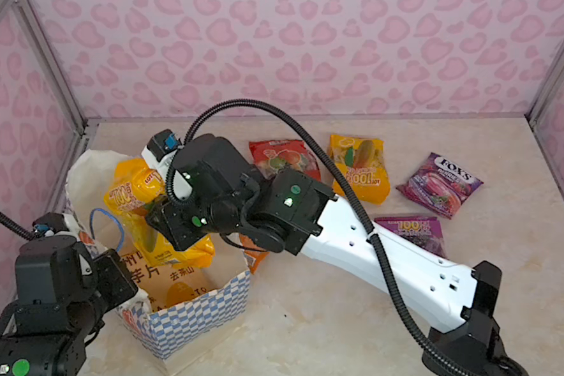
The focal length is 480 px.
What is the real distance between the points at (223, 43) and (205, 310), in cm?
63.4
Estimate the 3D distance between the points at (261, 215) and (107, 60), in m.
0.783
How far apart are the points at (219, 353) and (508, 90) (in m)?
0.938
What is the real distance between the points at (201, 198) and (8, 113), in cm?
65.0
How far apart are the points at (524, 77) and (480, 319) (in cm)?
89.4
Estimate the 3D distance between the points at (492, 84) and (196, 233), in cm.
91.2
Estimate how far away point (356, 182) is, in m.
1.015
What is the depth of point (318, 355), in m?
0.856
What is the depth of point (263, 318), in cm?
90.0
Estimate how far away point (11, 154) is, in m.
0.988
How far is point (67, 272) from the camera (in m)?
0.505
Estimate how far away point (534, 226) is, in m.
1.036
